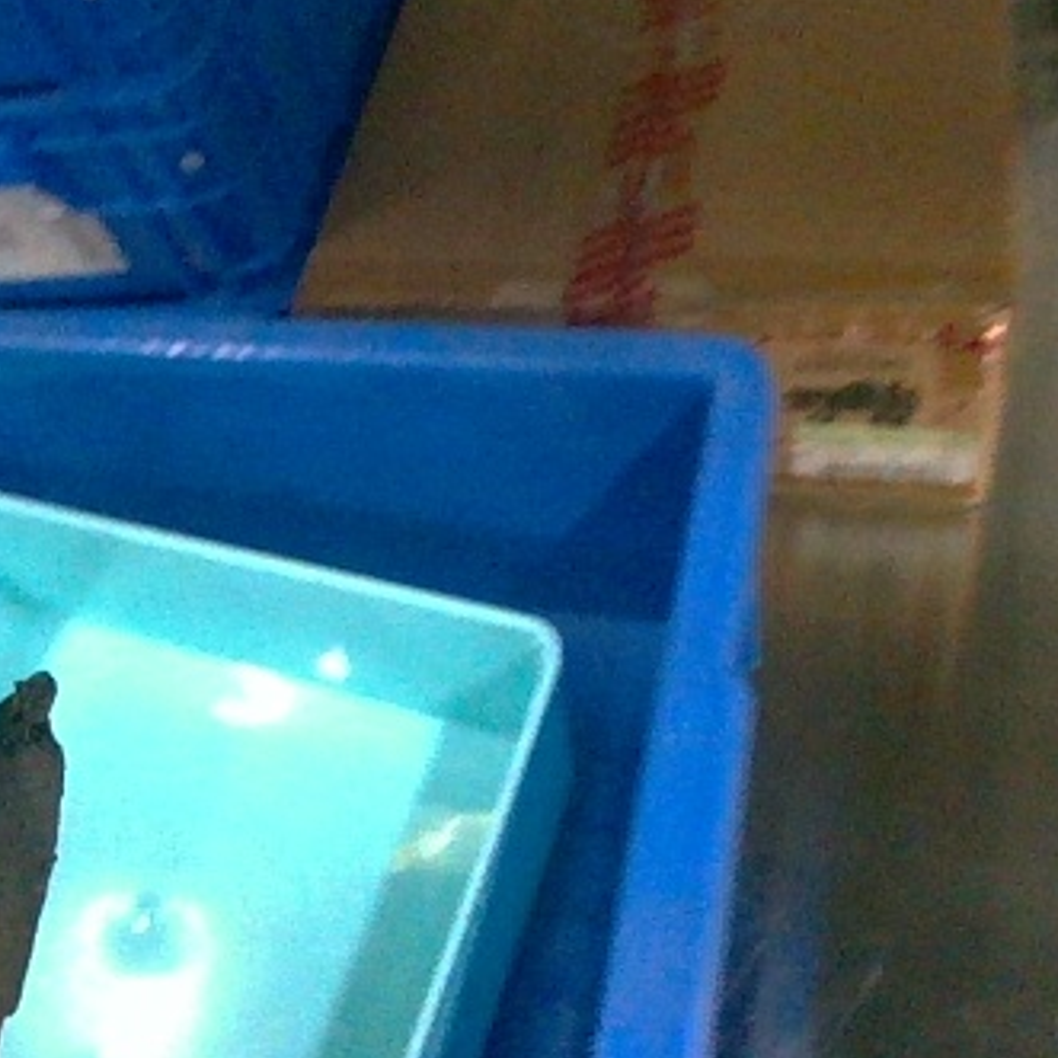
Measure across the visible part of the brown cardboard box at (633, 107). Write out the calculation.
Real size ≈ 37.6 cm
Edges: (384, 73), (1011, 161)
Size in pixels = √((1011 - 384)² + (161 - 73)²) = 633 px
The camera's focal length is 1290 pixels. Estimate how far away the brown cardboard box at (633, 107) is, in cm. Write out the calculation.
Distance = focal length × real size / size in pixels = 1290 × 37.6 / 633 = 76.6 cm
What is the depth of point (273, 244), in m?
0.72
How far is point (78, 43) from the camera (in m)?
0.61
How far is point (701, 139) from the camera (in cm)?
72.1
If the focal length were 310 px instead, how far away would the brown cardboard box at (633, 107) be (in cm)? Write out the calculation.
Distance = focal length × real size / size in pixels = 310 × 37.6 / 633 = 18.4 cm
